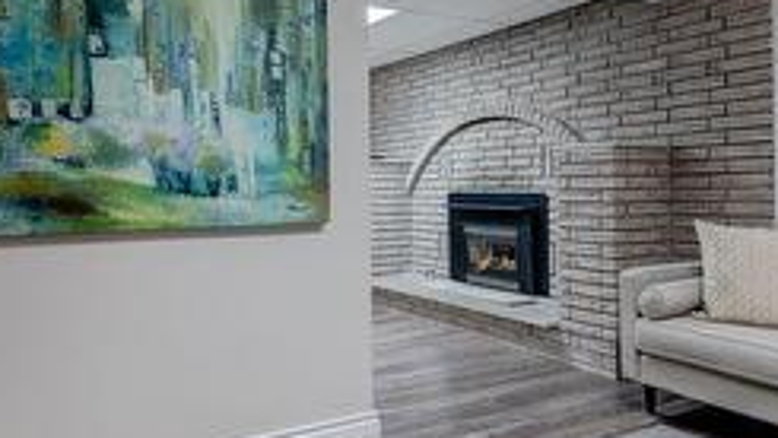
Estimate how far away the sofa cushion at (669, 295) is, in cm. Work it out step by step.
Edges: (637, 304), (702, 294)
Real span ≈ 30.2 cm
Apparent span = sqrt((702 - 637)^2 + (304 - 294)^2) = 66 px
Focal length ≈ 690 px
Distance = focal length * real span / apparent span = 690 * 30.2 / 66 = 315.7 cm
